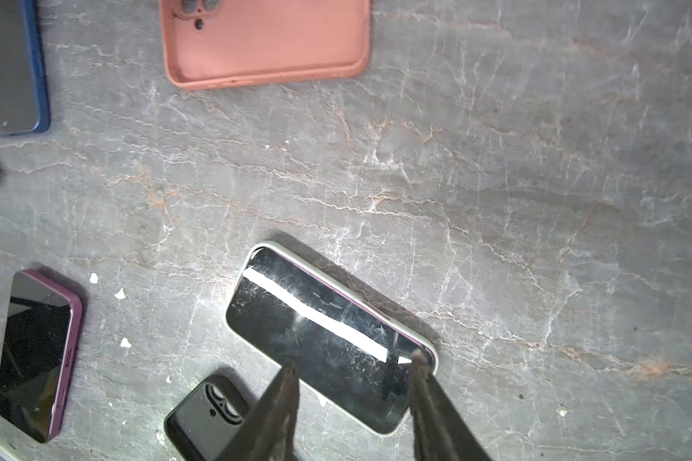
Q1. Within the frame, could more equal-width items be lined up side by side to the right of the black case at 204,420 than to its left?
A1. yes

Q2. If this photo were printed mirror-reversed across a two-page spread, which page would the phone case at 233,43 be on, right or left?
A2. right

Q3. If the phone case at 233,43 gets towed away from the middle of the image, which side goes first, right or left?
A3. left

